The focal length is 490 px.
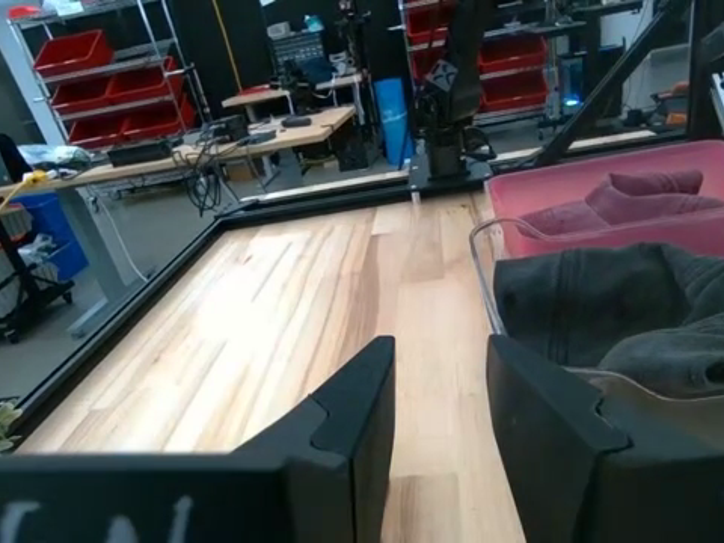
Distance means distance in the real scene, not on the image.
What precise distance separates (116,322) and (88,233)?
2754 millimetres

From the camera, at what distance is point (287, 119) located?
2.51m

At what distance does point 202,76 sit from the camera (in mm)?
4602

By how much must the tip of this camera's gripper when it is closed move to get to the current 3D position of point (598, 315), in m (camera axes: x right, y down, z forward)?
(0.137, 0.009, 0.202)

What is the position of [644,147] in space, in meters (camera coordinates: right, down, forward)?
(0.430, -0.189, 0.710)

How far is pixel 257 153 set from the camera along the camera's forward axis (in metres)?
2.06

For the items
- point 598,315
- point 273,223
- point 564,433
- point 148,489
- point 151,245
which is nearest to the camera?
point 148,489

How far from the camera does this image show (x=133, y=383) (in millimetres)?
462

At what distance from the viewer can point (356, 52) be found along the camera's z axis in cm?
483.7

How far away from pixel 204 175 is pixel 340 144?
0.79 meters

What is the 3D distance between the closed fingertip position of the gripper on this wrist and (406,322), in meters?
0.34

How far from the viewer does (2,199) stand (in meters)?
2.59

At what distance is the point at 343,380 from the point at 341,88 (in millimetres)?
5067

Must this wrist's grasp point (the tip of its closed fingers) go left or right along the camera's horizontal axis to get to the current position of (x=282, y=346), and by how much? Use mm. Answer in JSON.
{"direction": "left", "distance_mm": 91}

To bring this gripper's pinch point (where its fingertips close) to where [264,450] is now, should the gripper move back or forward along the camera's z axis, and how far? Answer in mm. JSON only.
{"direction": "back", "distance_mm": 49}

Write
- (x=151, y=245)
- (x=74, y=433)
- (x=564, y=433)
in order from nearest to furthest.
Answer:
(x=564, y=433)
(x=74, y=433)
(x=151, y=245)

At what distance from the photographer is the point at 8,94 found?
459.4cm

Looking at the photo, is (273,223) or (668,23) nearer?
(668,23)

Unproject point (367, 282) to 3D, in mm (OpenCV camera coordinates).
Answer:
(7, 13, 539)

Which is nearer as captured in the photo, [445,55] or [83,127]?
[445,55]

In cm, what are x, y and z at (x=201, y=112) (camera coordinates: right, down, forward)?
(-151.2, -150.8, 476.0)

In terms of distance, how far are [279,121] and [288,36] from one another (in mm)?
2557

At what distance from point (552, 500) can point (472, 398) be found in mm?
275

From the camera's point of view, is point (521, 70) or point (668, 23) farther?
point (521, 70)

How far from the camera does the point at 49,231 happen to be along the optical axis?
350.7 centimetres

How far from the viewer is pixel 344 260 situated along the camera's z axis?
23.99 inches

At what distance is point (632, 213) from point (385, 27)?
5289 mm
